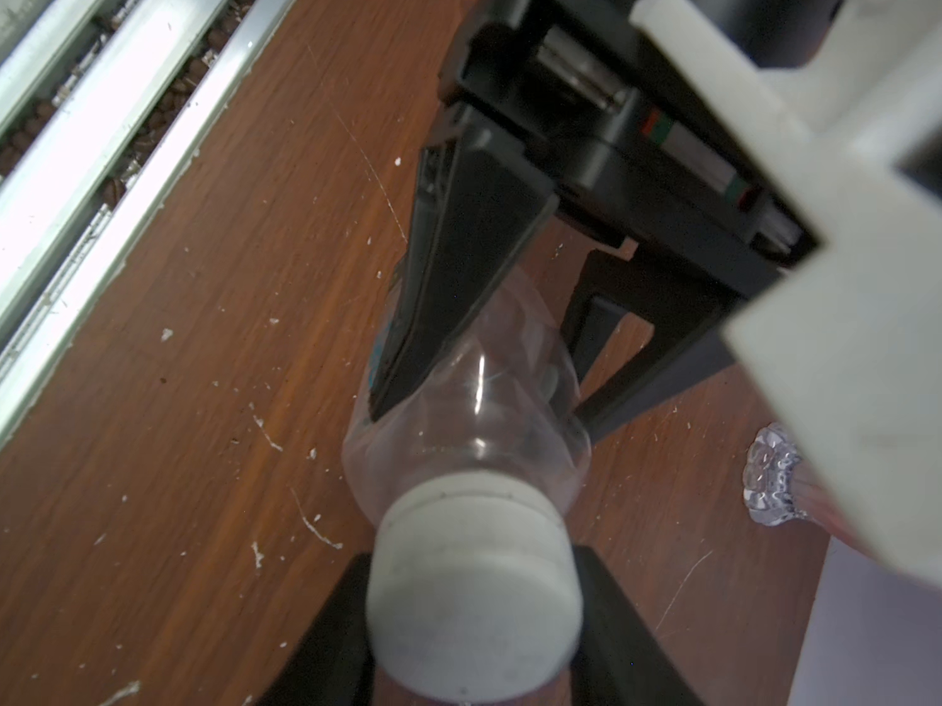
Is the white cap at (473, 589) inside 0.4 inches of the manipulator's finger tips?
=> No
